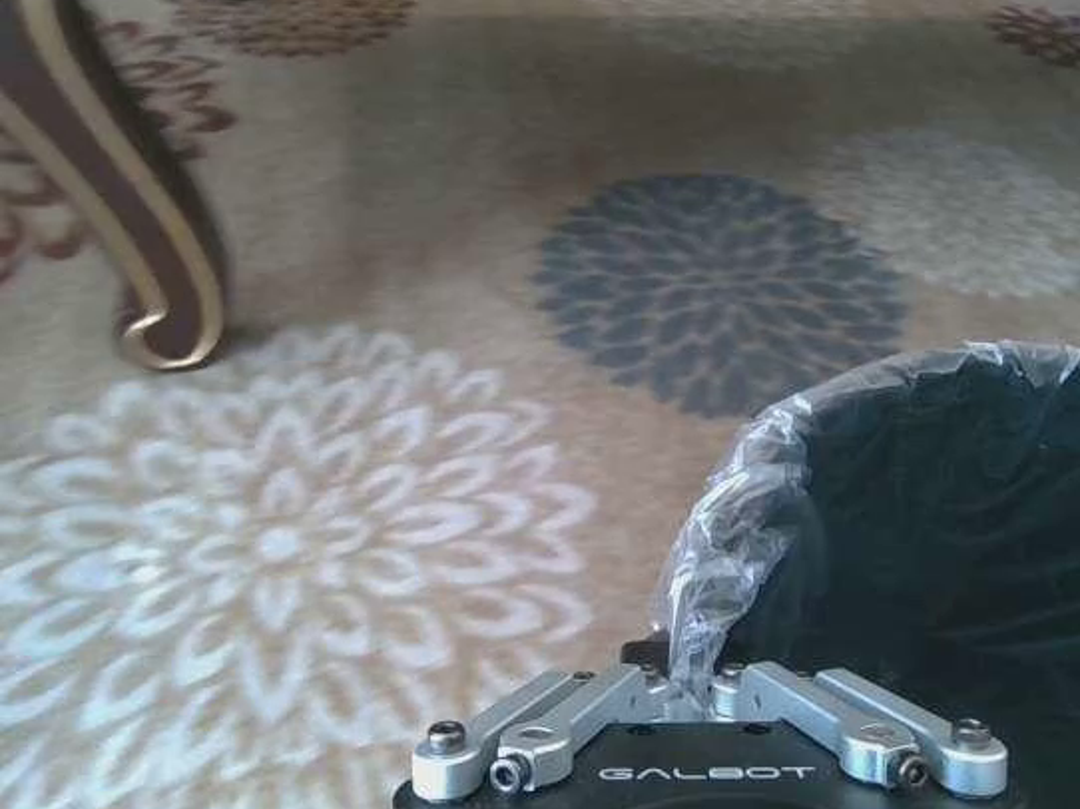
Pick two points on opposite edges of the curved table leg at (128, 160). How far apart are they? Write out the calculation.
Actual size ≈ 7.3 cm
Endpoints: (65, 196), (164, 141)
Size in the image = √((164 - 65)² + (196 - 141)²) = 113 px
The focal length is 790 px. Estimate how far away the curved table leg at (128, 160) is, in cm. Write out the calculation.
Depth = focal length · actual size / size in the image = 790 · 7.3 / 113 = 51.0 cm
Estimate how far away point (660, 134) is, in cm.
94.9
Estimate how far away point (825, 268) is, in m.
0.823
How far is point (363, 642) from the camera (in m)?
0.527
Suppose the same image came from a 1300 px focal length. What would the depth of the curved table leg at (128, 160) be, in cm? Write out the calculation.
Depth = focal length · actual size / size in the image = 1300 · 7.3 / 113 = 84.0 cm
